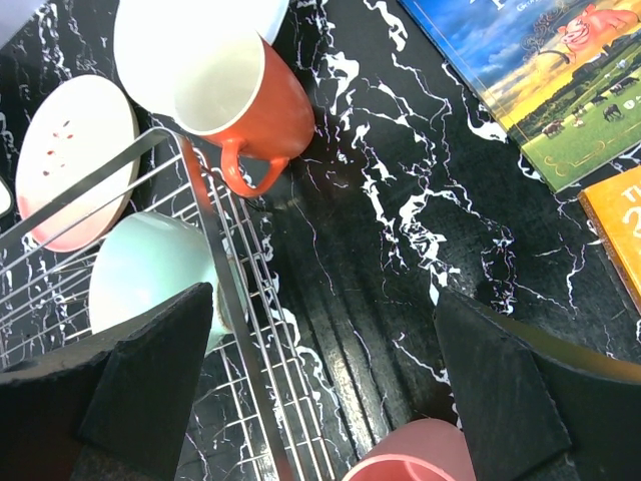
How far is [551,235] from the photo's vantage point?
0.262 meters

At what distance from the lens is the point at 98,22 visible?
484mm

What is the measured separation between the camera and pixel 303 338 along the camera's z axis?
328 millimetres

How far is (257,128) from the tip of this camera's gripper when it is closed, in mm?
158

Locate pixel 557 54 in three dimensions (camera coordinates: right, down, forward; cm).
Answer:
(15.8, -12.9, 26.3)

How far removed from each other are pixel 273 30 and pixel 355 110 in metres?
0.094

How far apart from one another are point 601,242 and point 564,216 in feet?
0.087

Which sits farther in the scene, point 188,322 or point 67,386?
point 188,322

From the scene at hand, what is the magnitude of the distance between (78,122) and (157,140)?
10.74 inches

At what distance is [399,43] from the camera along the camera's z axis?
32.0cm

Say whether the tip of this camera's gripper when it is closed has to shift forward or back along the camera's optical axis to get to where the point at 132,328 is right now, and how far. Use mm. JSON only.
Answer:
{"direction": "back", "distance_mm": 48}

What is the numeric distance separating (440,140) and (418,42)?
8.6cm

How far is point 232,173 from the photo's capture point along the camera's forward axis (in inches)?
10.40

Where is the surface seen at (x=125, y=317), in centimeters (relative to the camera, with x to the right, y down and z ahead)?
(-11.3, 4.1, 22.2)

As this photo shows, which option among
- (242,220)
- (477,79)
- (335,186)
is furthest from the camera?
(242,220)

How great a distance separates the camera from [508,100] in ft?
0.895

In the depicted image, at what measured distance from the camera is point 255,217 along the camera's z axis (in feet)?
1.178

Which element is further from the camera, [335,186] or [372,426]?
[335,186]

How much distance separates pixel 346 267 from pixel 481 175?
12.3cm

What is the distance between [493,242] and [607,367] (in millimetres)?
215

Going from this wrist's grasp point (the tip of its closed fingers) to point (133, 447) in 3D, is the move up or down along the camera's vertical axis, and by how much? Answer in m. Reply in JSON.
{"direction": "down", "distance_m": 0.028}

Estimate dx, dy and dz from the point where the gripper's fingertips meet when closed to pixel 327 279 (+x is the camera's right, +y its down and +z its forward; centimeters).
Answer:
(0.4, 0.9, 17.6)

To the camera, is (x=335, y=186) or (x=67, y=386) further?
(x=335, y=186)

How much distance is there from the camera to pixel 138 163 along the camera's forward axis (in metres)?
0.421

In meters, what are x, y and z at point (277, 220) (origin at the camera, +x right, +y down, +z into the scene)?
(-0.041, -0.021, 0.349)

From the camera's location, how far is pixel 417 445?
20.4 cm

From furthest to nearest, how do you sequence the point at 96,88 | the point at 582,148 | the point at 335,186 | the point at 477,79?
the point at 96,88
the point at 335,186
the point at 477,79
the point at 582,148
